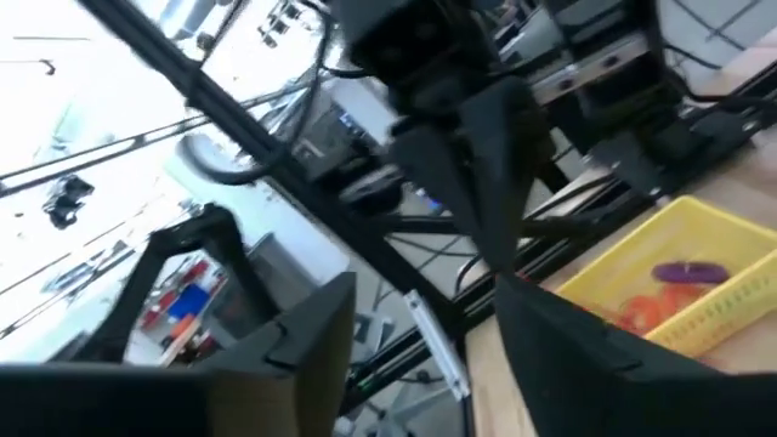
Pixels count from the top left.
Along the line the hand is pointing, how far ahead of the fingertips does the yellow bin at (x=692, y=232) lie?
Around 252 mm forward.
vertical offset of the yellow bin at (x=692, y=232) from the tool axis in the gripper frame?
It's 87 mm down in the gripper's frame.
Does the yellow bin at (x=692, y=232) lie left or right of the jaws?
Should be right.
